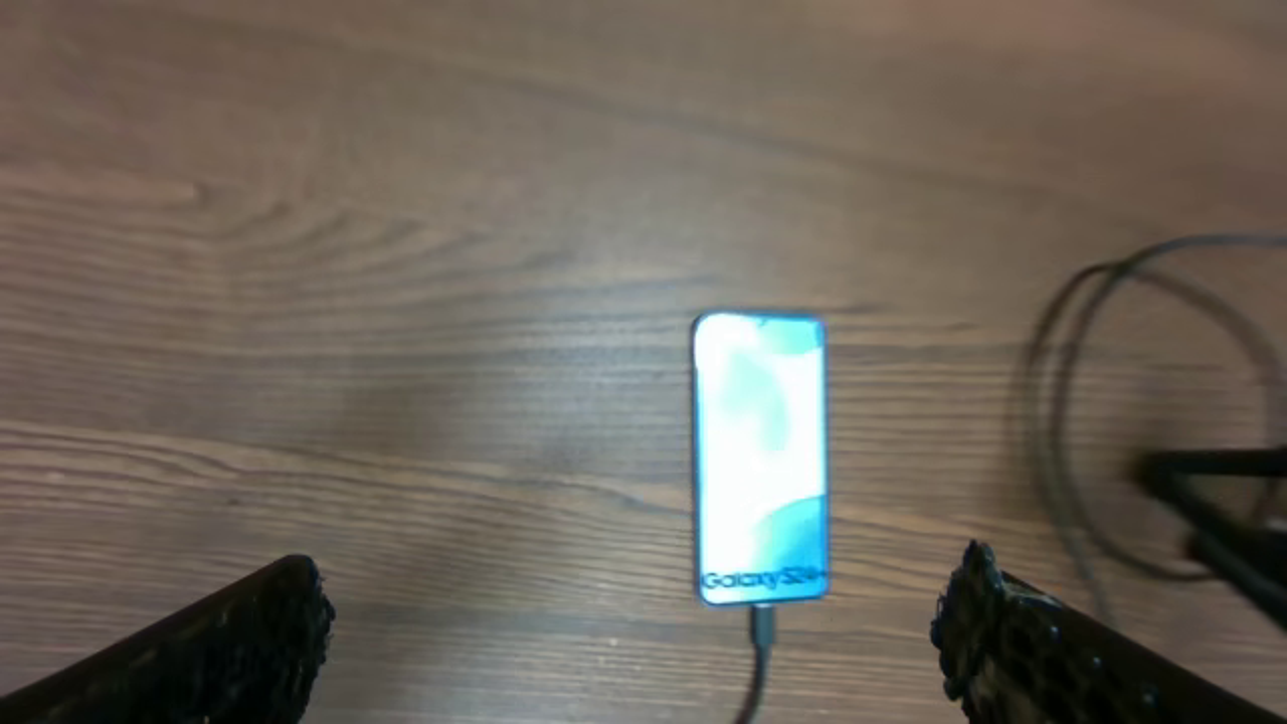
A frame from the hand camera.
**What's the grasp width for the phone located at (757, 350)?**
3.0 inches

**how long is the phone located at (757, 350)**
6.2 inches

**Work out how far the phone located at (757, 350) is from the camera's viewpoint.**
14.3 inches

